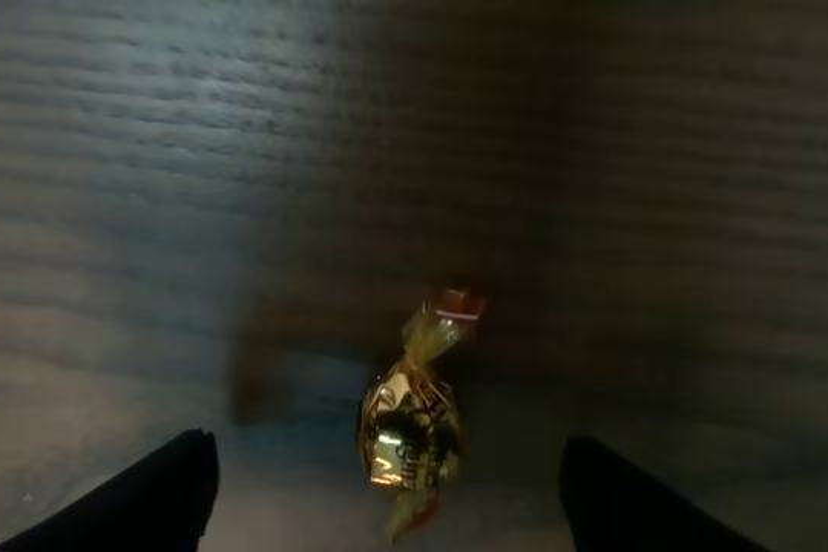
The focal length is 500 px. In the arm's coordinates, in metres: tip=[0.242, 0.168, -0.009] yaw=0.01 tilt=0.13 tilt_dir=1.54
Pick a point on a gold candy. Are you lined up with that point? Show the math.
Gold candy: pixel (410, 427)
Going straight down, the gripper lands at: (396, 434)
Offset right in the image ~ 0.003 m
Offset up in the image ~ 0.005 m
Image right, in the arm's axes = (cos(yaw), sin(yaw)) = (cos(0.01), sin(0.01)) = (1.000, 0.010)
Image up, in the arm's axes = (-sin(yaw), cos(yaw)) = (-0.010, 1.000)
Move = offset right * image right + offset up * image up = 0.003 * (1.000, 0.010) + 0.005 * (-0.010, 1.000) = (0.003, 0.005) m
Goal = tip + move = (0.242, 0.168) + (0.003, 0.005) = (0.245, 0.173) m
Length of the move = sqrt(0.003**2 + 0.005**2) = 0.006 m
Lined up (within 0.02 m)? 0.006 < 0.02, so yes
